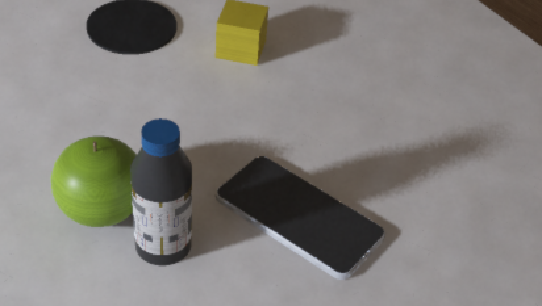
Seen from the camera, the block located at x=241, y=32 lies at a depth of 93 cm.
The phone located at x=301, y=217 sits 79 cm from the camera.
The distance separating the bottle located at x=162, y=195 and the phone located at x=301, y=217 is roughly 16 cm.
In this image, the depth of the coaster located at x=130, y=26 is roughly 99 cm.
From the camera's viewpoint, the closer of the bottle located at x=162, y=195 and point x=120, y=49 is the bottle located at x=162, y=195.
The segment joining the coaster located at x=130, y=26 and the block located at x=241, y=32 has a length of 14 cm.
The range from the camera to point x=392, y=185 is 84 cm.
The real-world distance between point x=190, y=202 and point x=271, y=214 is approximately 10 cm.
